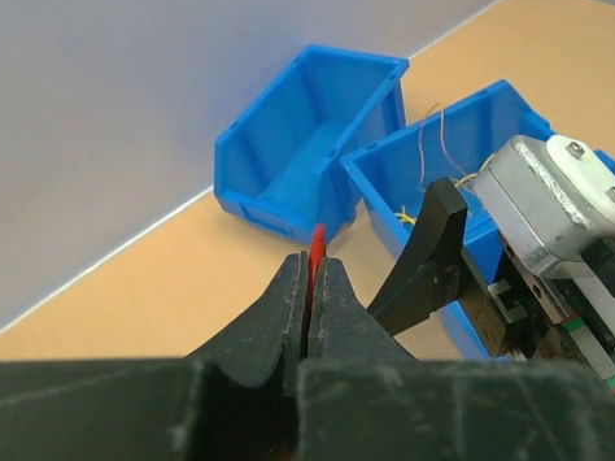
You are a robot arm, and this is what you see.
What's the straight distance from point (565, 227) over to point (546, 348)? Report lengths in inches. As the crow flies, point (565, 227) to point (546, 348) is 3.1 in.
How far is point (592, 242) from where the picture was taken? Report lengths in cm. The camera sees point (592, 242) at a depth of 14.1 cm.
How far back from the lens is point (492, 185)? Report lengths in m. The depth of point (492, 185) is 0.165 m.
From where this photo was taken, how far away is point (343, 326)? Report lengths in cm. From the viewpoint of this photo, point (343, 326) is 9.2 cm away.
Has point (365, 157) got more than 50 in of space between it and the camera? No
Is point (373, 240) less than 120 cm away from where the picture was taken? Yes
